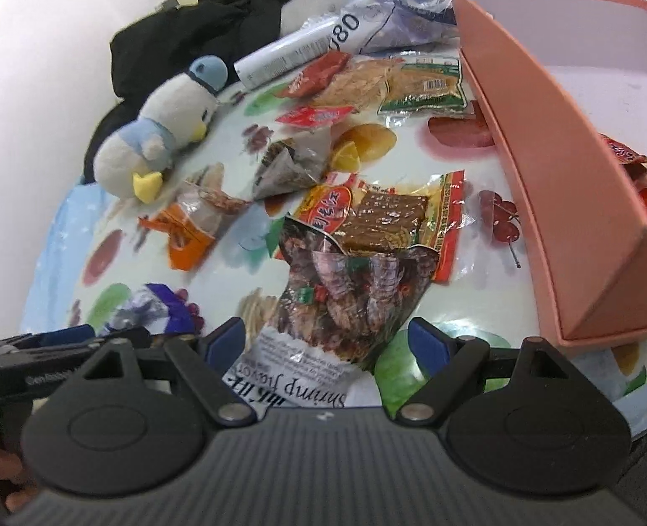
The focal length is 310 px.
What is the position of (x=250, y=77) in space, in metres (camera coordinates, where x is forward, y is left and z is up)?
(0.450, 0.125, 0.311)

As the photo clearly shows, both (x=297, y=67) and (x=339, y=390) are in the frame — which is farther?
(x=297, y=67)

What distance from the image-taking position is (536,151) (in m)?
0.127

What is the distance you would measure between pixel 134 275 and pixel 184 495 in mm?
359

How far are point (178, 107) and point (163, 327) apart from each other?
1.082 feet

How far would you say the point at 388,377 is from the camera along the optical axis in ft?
0.566

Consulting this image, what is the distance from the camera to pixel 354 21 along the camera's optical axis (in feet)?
1.197

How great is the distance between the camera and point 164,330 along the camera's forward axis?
21.7cm

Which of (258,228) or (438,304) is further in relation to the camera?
(258,228)

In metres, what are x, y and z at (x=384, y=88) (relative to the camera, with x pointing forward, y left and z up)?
(0.313, -0.070, 0.199)

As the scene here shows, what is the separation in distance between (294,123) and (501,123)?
225mm

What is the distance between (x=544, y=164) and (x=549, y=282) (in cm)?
6.1

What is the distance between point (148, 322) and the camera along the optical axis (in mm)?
218

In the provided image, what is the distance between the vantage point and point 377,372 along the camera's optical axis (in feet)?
0.580

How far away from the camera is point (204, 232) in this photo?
283mm

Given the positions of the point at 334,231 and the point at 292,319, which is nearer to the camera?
the point at 292,319

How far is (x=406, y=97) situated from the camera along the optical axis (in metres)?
0.292

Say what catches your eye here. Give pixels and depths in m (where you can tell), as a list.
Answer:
- red packet (628, 164)
- shrimp flavor bag (343, 306): 0.163 m
- white tube (289, 59): 0.438 m
- salmon box (544, 164): 0.120 m
